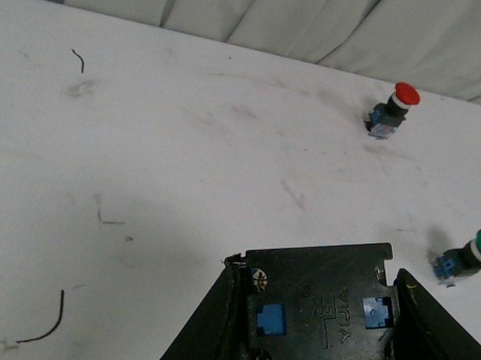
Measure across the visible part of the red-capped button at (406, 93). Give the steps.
True size ≈ 3.6 cm
Opposite edges: (395, 86), (418, 101)
Size in pixels = √((418 − 395)² + (101 − 86)²) = 27 px
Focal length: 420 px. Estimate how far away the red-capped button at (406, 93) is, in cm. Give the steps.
Depth = focal length × true size ÷ size in pixels = 420 × 3.6 ÷ 27 = 56.0 cm
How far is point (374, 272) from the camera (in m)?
0.09
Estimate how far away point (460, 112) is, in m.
0.70
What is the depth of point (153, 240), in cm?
34.8
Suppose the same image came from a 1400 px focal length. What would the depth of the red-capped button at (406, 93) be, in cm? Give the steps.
Depth = focal length × true size ÷ size in pixels = 1400 × 3.6 ÷ 27 = 186.7 cm
